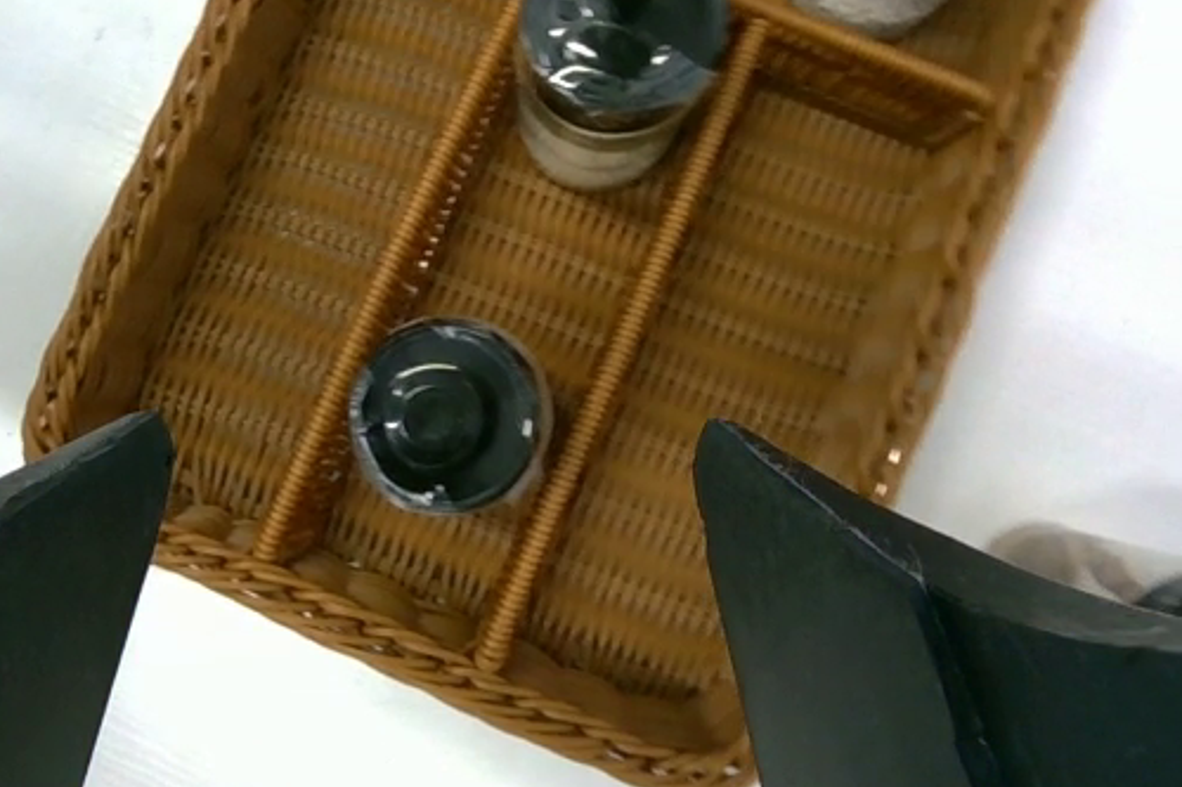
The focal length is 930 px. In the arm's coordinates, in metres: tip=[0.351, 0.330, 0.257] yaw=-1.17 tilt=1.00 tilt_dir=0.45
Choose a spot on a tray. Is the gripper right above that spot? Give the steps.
Tray: pixel (374, 594)
Where the gripper would land: (480, 439)
Error right in the picture ~ -0.047 m
Error up in the picture ~ -0.058 m
Picture right, in the arm's axes = (cos(yaw), sin(yaw)) = (cos(-1.17), sin(-1.17)) = (0.390, -0.921)
Picture up, in the arm's axes = (-sin(yaw), cos(yaw)) = (0.921, 0.390)
Move = error right * picture right + error up * picture up = -0.047 * (0.390, -0.921) + (-0.058) * (0.921, 0.390) = (-0.072, 0.021) m
Target = tip + move = (0.351, 0.330) + (-0.072, 0.021) = (0.279, 0.351) m
Distance to move = sqrt((-0.072)**2 + 0.021**2) = 0.075 m
Lined up (within 0.02 m)? 0.075 >= 0.02, so no
